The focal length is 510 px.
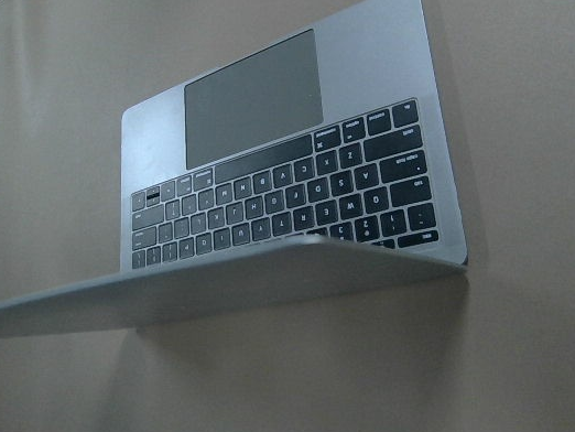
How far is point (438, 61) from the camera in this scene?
356mm

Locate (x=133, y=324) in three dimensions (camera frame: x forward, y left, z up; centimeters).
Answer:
(40.4, 12.2, -8.6)

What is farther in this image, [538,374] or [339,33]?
[339,33]

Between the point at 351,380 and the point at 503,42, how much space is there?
24.5cm

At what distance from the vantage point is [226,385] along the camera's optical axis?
1.283 feet

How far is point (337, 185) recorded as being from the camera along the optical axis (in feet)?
1.199

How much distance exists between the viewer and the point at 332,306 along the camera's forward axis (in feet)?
1.177

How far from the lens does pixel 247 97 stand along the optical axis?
429mm

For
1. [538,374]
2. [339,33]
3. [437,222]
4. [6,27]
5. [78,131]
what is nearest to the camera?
[538,374]

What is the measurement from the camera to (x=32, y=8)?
669 mm

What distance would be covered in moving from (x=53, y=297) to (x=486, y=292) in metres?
0.241

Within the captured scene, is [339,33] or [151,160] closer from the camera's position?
[339,33]

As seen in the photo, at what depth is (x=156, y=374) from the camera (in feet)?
1.410

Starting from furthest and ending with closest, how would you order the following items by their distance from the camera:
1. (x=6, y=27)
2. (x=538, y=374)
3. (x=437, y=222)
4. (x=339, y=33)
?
(x=6, y=27) > (x=339, y=33) > (x=437, y=222) > (x=538, y=374)

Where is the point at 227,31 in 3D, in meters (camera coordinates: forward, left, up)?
(0.472, 0.055, 0.170)

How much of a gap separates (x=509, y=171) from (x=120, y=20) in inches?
17.55

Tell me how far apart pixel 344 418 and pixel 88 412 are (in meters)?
0.257

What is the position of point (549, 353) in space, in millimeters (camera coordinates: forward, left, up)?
(284, -147, -77)

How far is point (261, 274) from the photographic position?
192mm

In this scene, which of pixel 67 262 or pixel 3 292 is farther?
pixel 3 292

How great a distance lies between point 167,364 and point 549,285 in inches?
11.67

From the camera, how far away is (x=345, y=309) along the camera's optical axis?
1.159 feet

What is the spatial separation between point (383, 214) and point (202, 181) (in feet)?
0.552
